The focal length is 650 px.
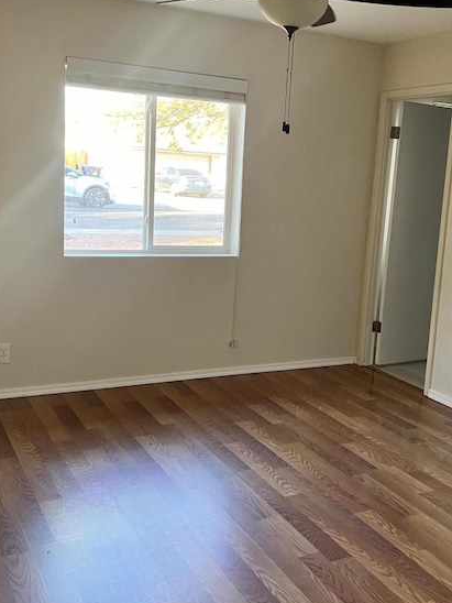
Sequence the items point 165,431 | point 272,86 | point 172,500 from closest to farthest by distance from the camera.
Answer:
point 172,500 → point 165,431 → point 272,86

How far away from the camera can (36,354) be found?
4.07 metres

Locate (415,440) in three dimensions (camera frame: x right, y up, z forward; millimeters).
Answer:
(1085, -797, 3662)

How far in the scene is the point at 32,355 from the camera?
406cm

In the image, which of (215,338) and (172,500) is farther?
(215,338)

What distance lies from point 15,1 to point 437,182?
10.5 ft

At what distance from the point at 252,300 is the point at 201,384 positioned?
0.70 metres

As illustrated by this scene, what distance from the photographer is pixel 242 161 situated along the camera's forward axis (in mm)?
4422

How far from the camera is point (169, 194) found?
4340 millimetres

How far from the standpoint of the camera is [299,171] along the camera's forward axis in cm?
462

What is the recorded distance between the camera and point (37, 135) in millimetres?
3854

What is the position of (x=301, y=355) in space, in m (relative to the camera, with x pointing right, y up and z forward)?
(0.59, -0.42, 4.95)

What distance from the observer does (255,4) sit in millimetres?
3793

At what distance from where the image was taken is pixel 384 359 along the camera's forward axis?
5.15 meters

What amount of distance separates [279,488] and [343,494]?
297 mm

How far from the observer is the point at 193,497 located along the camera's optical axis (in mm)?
2899

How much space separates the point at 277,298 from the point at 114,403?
1.42 metres

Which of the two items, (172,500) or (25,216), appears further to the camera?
(25,216)

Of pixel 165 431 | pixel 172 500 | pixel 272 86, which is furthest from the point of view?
pixel 272 86

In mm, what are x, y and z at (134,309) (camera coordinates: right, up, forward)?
(-597, -54, 4292)

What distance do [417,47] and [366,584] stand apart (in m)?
3.60

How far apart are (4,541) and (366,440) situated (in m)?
1.99

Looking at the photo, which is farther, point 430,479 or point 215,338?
point 215,338
